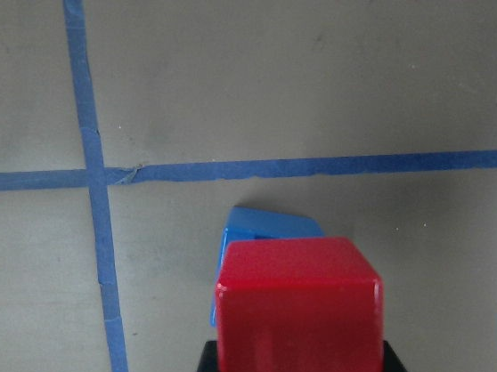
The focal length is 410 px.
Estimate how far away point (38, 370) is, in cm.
24.9
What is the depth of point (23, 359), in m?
0.248
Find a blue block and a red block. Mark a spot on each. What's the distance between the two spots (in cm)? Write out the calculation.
Blue block: at (247, 224), depth: about 19.5 cm
Red block: at (300, 300), depth: about 12.1 cm
Difference across the image: about 2.8 cm
Depth difference = 19.5 - 12.1 = 7.4 cm
Total distance = sqrt(difference across the image^2 + depth difference^2) = sqrt(2.8^2 + 7.4^2) = 7.9 cm
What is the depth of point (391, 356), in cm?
13.8
